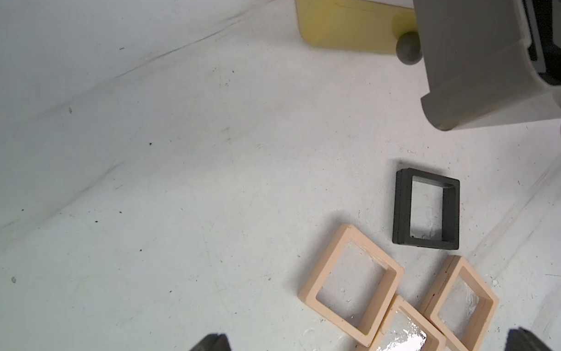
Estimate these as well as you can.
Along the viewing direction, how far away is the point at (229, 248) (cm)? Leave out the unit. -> 25.0
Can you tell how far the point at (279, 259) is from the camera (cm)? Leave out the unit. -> 25.8
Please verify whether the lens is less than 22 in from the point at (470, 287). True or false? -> true
